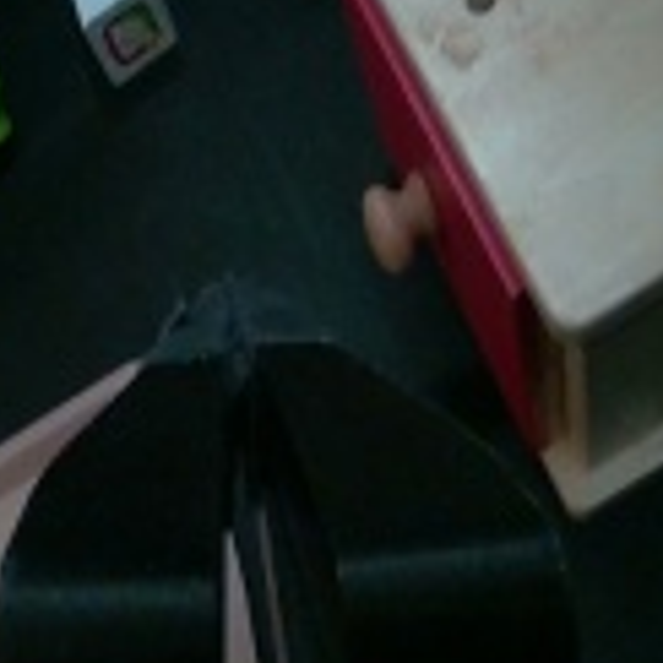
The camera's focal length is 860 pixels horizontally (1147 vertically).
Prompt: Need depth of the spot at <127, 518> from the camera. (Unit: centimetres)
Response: 8 centimetres

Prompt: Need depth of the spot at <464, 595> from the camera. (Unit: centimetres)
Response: 8 centimetres

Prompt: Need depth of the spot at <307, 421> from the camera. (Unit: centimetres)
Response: 10 centimetres

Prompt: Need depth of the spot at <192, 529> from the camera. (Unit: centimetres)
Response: 8 centimetres

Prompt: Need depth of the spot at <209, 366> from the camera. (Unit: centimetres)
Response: 11 centimetres

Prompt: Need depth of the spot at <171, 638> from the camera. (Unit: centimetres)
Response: 7 centimetres

